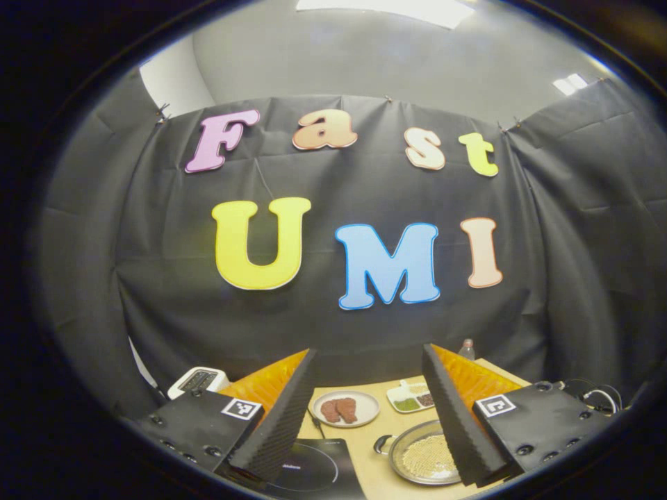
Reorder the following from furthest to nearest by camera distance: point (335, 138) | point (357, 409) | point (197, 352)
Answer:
point (335, 138)
point (197, 352)
point (357, 409)

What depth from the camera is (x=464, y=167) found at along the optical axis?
881 millimetres

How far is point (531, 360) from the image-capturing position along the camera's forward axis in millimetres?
628

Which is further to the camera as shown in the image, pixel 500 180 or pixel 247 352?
pixel 500 180

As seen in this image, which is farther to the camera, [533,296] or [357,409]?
[533,296]

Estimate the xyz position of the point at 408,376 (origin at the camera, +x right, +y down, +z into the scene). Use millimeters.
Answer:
(277, 568, 706)

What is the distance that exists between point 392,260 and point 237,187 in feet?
2.23

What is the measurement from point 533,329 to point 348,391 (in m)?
0.92

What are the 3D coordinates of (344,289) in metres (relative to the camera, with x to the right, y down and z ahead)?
(0.035, 0.154, 0.756)

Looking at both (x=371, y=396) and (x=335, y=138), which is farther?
(x=335, y=138)

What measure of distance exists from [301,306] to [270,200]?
1.496ft

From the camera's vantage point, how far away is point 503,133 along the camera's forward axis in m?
0.95

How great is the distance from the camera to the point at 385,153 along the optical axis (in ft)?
2.85

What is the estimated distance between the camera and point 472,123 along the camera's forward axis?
95.0 centimetres

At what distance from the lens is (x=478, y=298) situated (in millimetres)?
752

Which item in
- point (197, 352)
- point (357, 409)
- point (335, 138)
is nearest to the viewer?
point (357, 409)

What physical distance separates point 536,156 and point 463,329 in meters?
1.17

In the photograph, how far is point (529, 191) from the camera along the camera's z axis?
0.82 m

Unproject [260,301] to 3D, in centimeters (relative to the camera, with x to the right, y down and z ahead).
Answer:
(-26.0, 20.1, 72.7)

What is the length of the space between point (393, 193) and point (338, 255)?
1.186ft

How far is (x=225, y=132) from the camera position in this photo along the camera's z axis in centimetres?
83.2

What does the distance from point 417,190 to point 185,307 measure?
3.524 ft

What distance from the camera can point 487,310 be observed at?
2.440ft
